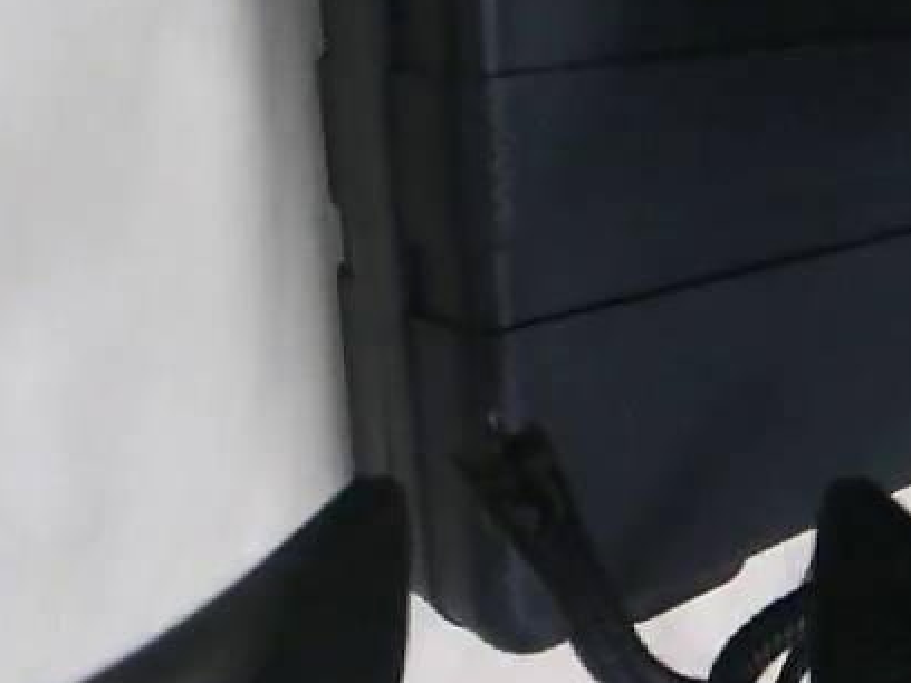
hand move to the case at [811, 190] = Right by 4.0cm; up by 2.3cm; forward by 9.0cm
